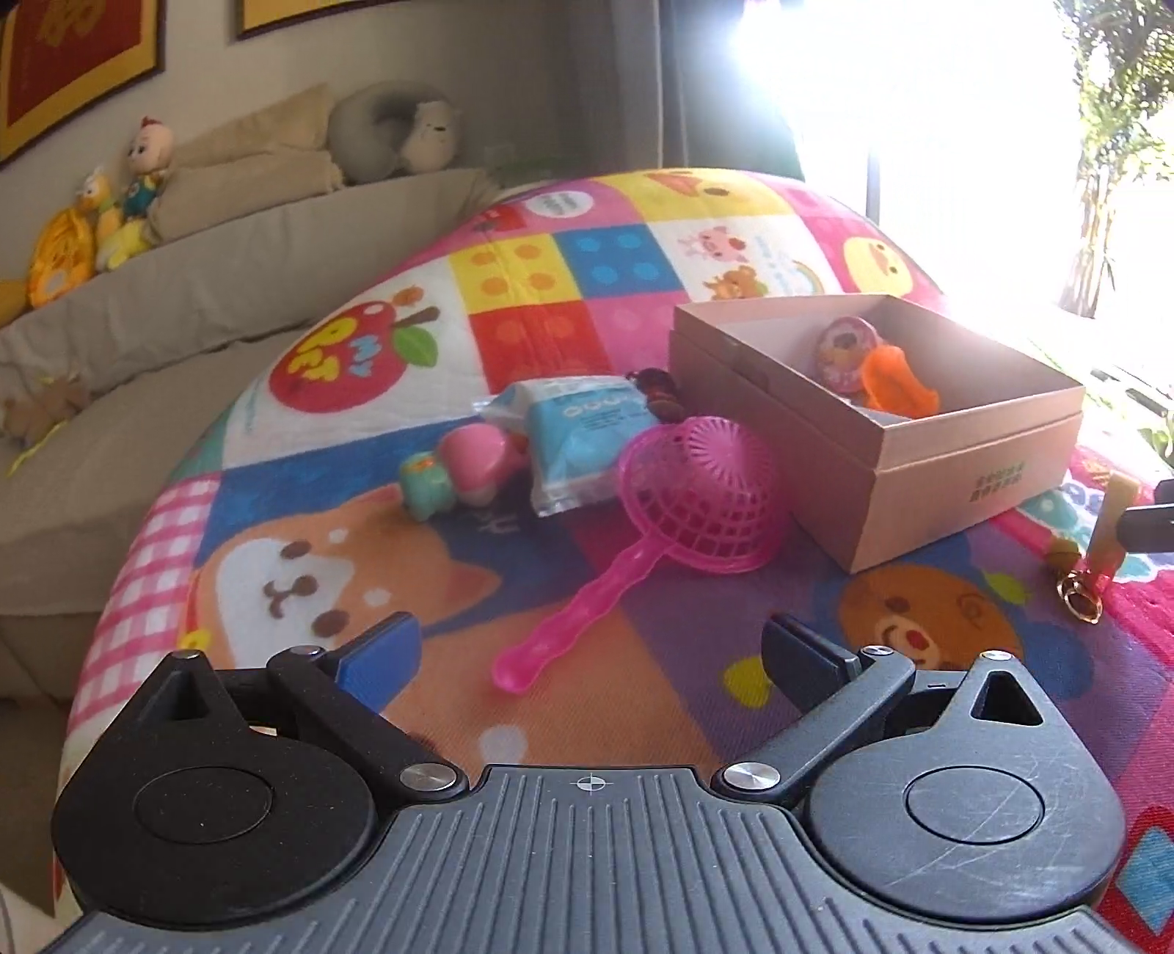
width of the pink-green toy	0.040 metres
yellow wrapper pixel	no yellow wrapper in this image
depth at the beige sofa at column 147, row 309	0.885 metres
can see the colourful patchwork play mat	Y
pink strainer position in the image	column 661, row 507
